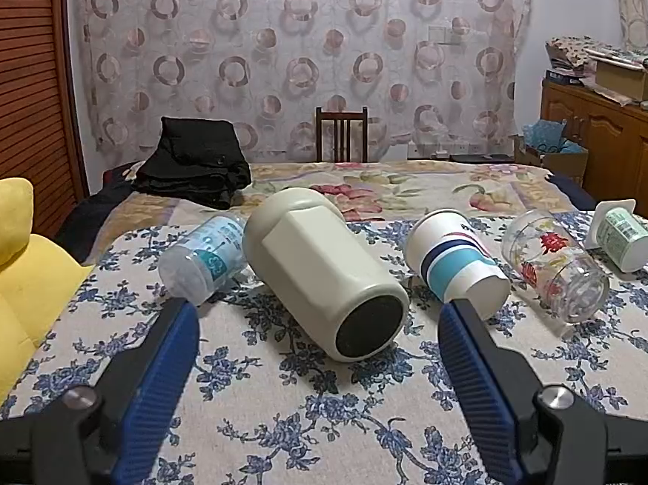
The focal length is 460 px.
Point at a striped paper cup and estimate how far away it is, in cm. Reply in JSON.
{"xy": [454, 264], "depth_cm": 33.8}
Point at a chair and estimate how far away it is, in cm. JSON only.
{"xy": [341, 135], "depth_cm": 219.9}
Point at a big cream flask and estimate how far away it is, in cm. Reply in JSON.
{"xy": [325, 283], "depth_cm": 29.2}
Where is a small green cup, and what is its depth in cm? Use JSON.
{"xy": [625, 236], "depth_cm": 38.2}
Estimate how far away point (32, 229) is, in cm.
95.7
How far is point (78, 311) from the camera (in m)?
0.346
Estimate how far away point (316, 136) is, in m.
2.195
